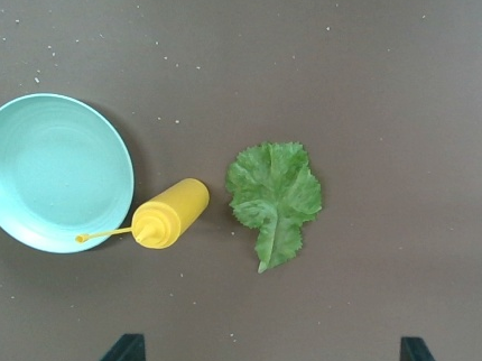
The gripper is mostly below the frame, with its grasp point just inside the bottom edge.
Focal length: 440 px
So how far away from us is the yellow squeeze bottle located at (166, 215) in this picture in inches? about 16.2 in
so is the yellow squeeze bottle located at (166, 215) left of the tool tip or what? yes
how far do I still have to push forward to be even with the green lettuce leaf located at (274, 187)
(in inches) about 15.1 in
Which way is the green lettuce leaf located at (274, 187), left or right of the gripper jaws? left
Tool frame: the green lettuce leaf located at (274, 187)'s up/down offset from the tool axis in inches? 0.7 in up
